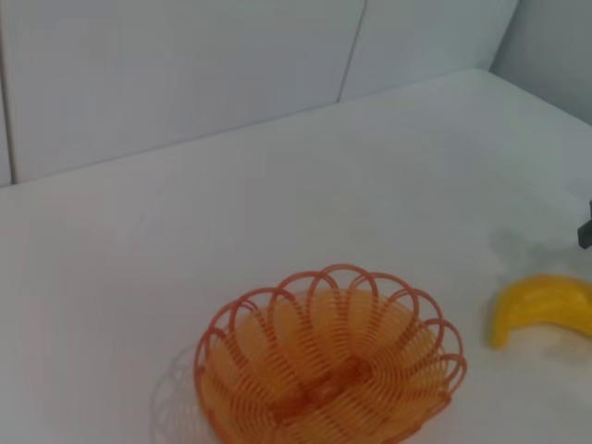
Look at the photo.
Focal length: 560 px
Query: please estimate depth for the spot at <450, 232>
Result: ~543 mm
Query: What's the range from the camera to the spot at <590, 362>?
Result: ~441 mm
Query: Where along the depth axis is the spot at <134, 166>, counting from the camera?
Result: ~530 mm
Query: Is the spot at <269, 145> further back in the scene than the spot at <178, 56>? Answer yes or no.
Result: yes
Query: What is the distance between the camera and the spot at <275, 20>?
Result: ~553 mm
